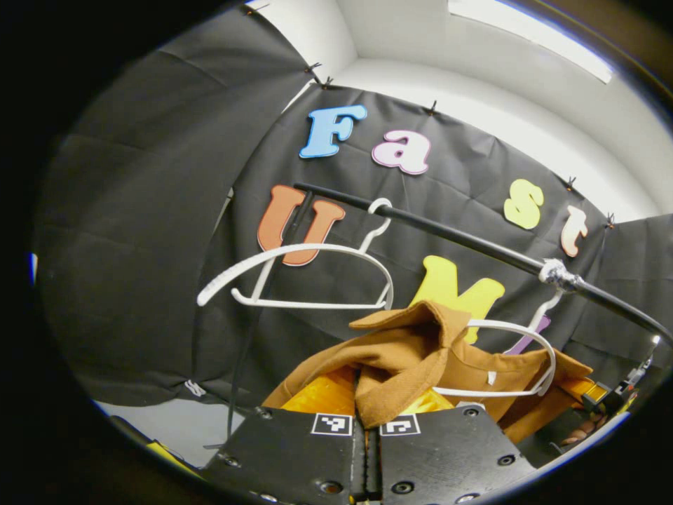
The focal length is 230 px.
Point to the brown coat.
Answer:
(406, 357)

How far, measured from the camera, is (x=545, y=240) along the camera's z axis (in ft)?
1.900

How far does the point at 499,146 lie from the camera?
0.655 meters

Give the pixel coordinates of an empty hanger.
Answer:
(301,276)

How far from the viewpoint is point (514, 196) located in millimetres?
620

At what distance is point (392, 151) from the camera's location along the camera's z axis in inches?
29.64

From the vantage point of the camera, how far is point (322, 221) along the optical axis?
2.506ft

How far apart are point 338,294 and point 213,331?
59.9 cm

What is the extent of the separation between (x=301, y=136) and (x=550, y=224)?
1095mm

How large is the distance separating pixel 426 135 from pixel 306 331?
3.162 ft

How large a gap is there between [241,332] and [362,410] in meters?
0.912

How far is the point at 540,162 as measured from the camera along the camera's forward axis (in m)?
0.603

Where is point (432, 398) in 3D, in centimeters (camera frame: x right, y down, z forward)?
(3.9, 7.3, 7.2)

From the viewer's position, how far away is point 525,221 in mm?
604

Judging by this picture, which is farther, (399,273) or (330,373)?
(399,273)

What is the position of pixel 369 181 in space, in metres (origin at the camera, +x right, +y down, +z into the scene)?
(0.110, -0.286, 0.761)

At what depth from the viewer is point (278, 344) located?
0.773 metres

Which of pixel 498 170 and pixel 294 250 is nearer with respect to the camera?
pixel 294 250

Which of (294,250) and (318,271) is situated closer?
(294,250)
